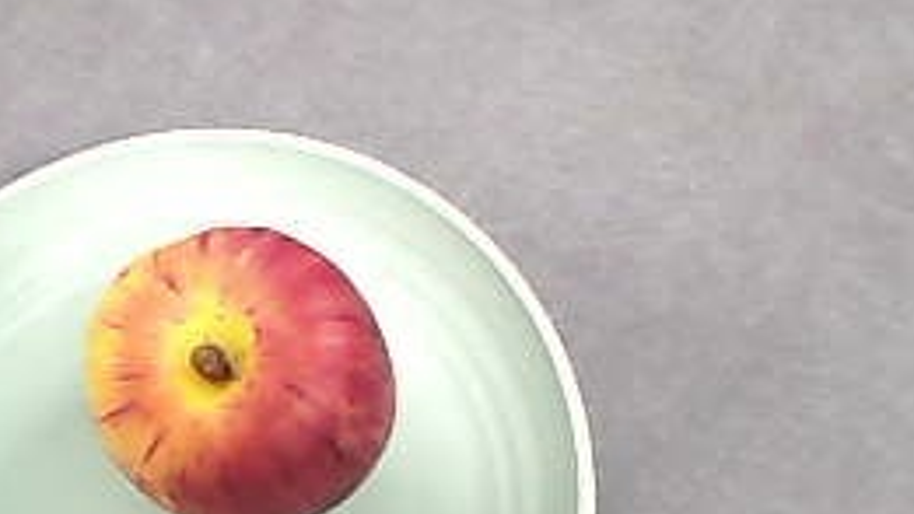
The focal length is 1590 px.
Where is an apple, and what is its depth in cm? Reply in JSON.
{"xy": [236, 354], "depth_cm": 37.0}
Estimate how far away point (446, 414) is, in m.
0.405
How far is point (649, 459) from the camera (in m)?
0.396
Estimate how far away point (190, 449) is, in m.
0.371
